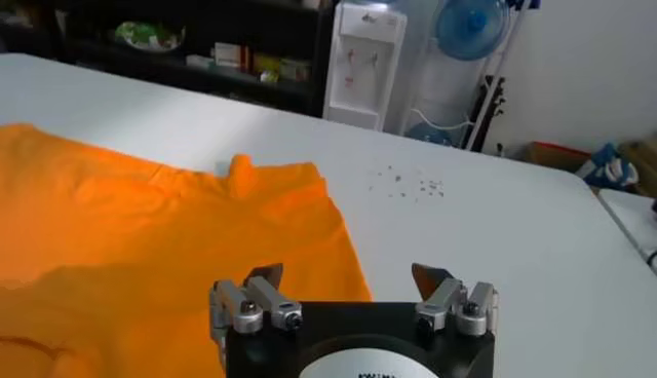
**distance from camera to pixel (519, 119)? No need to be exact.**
183 centimetres

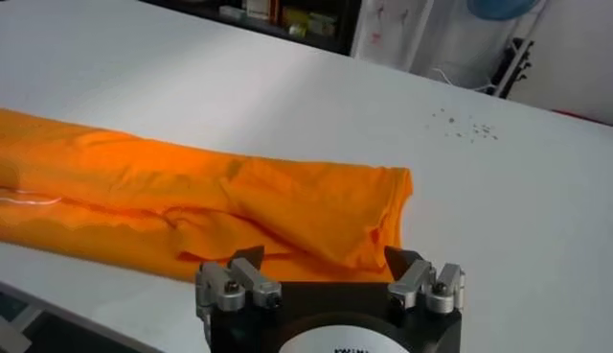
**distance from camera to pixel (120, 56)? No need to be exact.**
52 centimetres

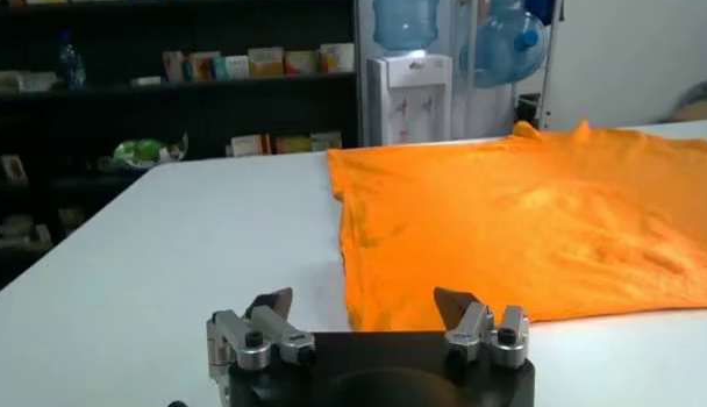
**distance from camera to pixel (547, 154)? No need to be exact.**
58 centimetres

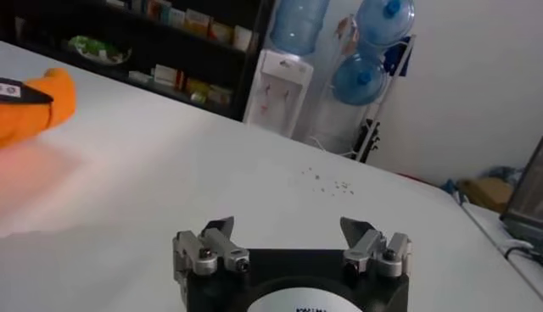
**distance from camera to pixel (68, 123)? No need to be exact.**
44 centimetres

